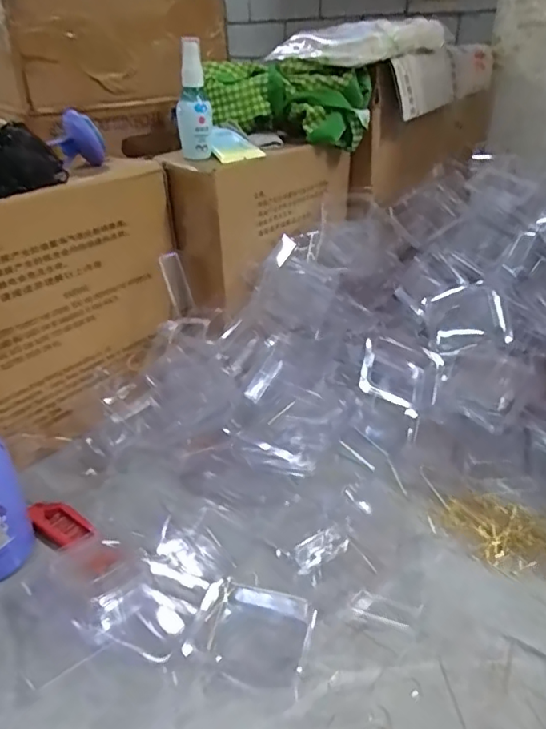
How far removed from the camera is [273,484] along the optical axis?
52.9 cm

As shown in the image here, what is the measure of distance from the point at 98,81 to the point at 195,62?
0.231 meters

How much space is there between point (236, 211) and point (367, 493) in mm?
350

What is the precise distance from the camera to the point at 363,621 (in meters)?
0.427

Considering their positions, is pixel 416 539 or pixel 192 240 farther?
pixel 192 240

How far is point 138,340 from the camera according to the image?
0.669m

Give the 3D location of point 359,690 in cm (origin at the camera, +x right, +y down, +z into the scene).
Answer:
(6.1, 22.7, 38.0)

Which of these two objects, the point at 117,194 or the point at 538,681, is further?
the point at 117,194

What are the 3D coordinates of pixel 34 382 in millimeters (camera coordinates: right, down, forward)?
(-250, 19, 570)

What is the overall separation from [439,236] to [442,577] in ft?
1.363

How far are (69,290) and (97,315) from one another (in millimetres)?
47

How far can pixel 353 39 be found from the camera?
676 millimetres

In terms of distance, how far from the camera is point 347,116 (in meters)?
0.701

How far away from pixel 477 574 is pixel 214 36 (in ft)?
2.686

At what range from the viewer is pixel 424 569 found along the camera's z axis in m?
0.469

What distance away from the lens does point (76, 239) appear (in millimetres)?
556

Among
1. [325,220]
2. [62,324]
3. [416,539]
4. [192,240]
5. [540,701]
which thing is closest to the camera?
[540,701]

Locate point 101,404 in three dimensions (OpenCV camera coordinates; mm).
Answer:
(-200, 47, 635)

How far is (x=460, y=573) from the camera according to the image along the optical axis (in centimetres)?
46.4

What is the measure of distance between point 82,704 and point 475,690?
274 mm

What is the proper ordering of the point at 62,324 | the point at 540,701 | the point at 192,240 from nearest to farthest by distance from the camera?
the point at 540,701
the point at 62,324
the point at 192,240

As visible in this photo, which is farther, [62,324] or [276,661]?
[62,324]

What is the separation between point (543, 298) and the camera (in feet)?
2.211
